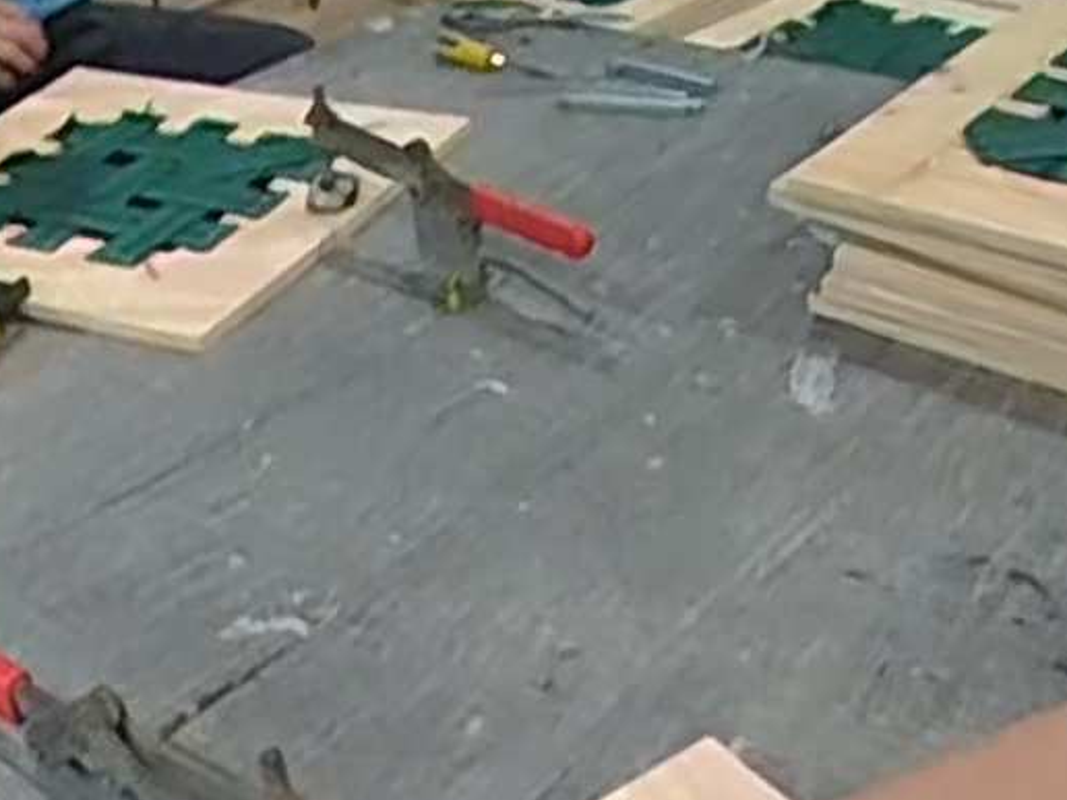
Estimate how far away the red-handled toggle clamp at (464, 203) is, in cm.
117.4
